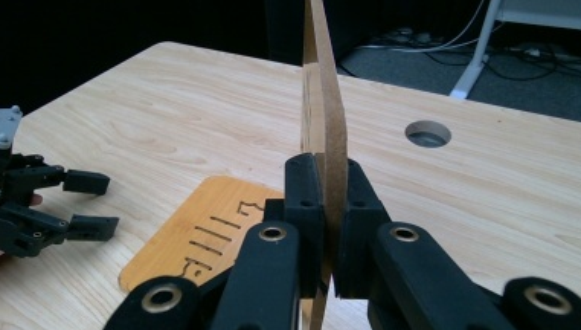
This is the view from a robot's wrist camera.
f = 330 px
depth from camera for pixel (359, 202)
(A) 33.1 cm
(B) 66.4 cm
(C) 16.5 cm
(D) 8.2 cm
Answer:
(D) 8.2 cm
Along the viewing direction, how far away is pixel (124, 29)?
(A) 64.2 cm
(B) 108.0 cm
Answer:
(B) 108.0 cm
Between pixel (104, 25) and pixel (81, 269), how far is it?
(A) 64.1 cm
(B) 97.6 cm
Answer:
(B) 97.6 cm
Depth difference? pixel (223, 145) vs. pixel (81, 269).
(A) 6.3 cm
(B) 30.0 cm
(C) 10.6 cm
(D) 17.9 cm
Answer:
(C) 10.6 cm
